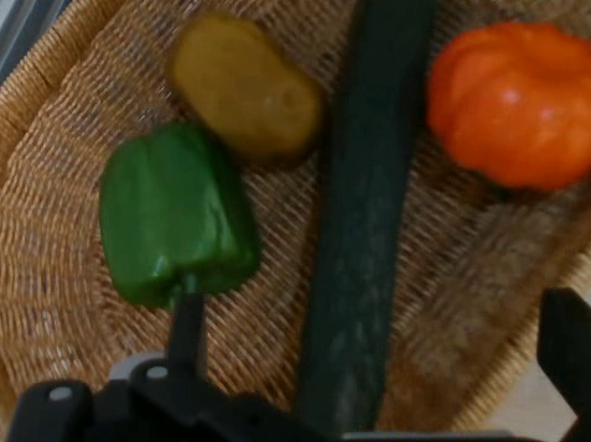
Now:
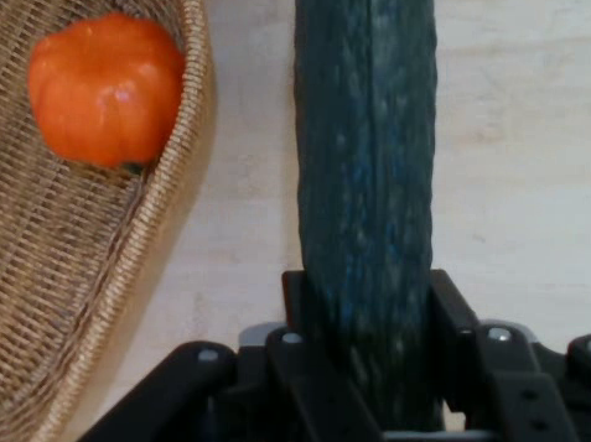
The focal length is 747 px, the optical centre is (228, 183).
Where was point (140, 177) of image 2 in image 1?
[507, 205]
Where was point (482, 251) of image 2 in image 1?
out of view
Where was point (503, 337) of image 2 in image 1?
out of view
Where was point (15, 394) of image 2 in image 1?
hidden
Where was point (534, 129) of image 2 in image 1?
out of view
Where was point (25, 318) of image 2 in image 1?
hidden
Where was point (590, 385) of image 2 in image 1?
out of view
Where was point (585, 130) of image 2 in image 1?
out of view
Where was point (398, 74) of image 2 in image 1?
out of view
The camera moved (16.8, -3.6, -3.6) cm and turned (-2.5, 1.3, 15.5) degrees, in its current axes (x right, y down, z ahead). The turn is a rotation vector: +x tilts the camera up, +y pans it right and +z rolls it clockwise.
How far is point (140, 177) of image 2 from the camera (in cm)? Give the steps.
Match in image 1: (507, 205)
Lens distortion: small
Without the rotation = (507, 205) rotated by (2.5, -1.3, -15.5) degrees = (480, 100)
Shift in x = 480 − 140 = 340 px
Pixels from centre = 480 − 228 = 252 px
Depth = (focal length × move right − pixels from centre × move ahead) ÷ shift = (747 × 16.8 − 252 × (-3.6)) ÷ 340 = (12549.6 − (-907.2)) ÷ 340 = 13456.8 ÷ 340 = 39.6 cm
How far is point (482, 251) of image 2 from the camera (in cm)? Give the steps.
Match in image 1: out of view, so can't triangulate
Depth ≈ 35.3 cm
